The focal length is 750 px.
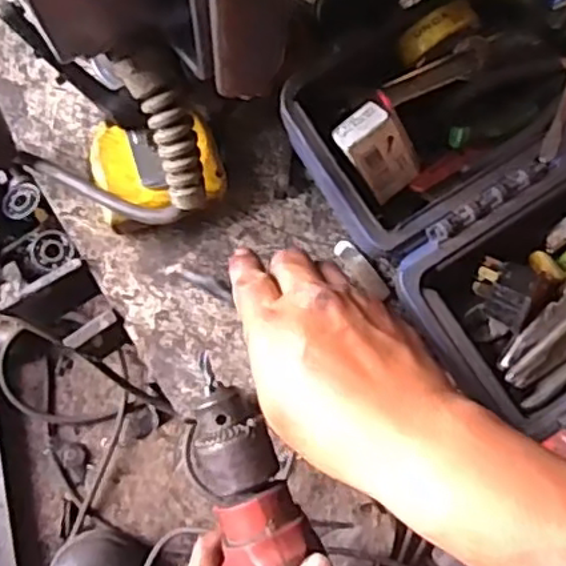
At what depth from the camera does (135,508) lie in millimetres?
743

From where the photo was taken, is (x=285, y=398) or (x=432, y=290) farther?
(x=432, y=290)

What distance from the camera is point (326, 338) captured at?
1.140 feet

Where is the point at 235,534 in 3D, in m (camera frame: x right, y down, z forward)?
(-0.026, 0.138, 0.422)

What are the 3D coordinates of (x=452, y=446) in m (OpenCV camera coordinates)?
(0.071, 0.068, 0.316)

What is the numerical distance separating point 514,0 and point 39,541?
2.054ft

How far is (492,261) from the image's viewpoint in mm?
414

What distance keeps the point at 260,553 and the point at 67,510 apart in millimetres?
382

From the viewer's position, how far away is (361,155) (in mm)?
410

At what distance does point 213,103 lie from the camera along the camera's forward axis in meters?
0.48

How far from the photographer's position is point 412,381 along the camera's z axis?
338 millimetres

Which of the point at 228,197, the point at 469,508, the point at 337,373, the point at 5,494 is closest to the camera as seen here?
the point at 469,508

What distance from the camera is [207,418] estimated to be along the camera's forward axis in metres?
0.43

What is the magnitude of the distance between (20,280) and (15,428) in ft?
1.07

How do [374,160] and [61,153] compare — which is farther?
[61,153]

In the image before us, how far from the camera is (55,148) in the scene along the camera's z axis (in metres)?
0.47

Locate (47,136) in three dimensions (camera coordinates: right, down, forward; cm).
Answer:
(-15.0, -9.3, 47.5)

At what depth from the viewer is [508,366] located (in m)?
0.40

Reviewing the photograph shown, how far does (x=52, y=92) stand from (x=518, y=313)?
0.32 meters

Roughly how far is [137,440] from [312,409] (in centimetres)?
44.7

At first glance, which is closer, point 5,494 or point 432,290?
point 432,290

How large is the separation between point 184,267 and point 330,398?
0.16 meters

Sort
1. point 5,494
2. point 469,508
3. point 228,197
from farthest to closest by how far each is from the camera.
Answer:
point 5,494, point 228,197, point 469,508
